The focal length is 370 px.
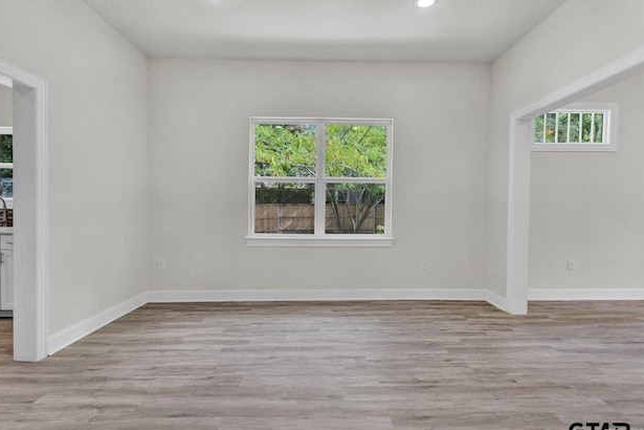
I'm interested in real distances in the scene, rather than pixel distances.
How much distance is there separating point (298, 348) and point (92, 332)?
6.40 ft

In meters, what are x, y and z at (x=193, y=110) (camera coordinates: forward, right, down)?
(4.52, -1.57, -1.27)

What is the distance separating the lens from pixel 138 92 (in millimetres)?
4282

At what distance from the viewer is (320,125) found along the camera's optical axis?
4.63 meters

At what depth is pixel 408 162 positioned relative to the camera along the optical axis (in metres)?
4.64

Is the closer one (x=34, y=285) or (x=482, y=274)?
(x=34, y=285)

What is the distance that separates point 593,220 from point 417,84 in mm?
2854

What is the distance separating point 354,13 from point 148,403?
3479 mm

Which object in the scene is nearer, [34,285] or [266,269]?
[34,285]

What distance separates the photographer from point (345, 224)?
4.73 m

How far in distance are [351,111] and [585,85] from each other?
2.43 metres

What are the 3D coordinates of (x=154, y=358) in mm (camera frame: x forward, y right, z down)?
(2864, -1299, 1108)

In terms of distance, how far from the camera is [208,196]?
15.0 feet

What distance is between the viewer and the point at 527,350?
3049mm

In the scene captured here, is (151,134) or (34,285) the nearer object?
(34,285)

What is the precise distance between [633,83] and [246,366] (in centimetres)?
567

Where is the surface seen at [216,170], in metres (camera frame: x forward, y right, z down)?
(4.56, -1.31, -0.55)

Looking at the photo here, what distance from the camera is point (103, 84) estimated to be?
3587mm

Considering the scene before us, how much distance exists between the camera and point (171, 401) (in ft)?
7.30

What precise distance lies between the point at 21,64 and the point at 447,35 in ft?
12.2

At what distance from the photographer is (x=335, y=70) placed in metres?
4.56
